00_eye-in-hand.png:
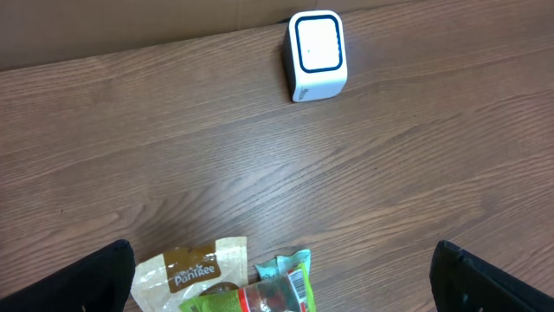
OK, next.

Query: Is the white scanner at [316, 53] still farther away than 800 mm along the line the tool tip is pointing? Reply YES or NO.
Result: NO
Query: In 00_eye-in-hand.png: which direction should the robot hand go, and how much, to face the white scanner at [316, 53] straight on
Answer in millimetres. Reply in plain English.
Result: 59 mm to the right and 24 mm up to line up with the white scanner at [316, 53].
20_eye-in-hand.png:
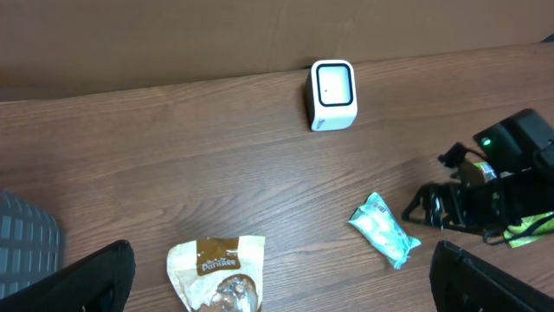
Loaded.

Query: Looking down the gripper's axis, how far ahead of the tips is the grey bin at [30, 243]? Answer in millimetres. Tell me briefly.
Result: 200 mm in the pointing direction.
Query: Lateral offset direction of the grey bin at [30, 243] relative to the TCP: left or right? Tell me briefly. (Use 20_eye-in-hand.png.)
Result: Easy: left.
